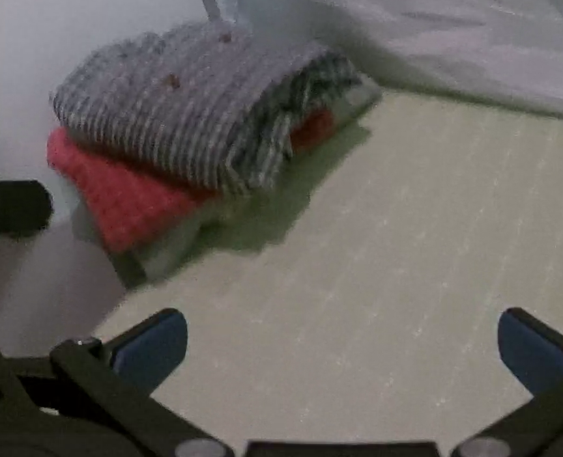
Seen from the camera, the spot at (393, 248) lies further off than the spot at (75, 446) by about 363 mm.
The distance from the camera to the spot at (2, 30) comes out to 489 mm.
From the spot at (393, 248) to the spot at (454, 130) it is 188 mm.
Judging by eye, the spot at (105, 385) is 77 mm from the camera.
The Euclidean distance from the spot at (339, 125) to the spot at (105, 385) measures 519 mm.
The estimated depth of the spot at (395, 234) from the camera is 431 mm.
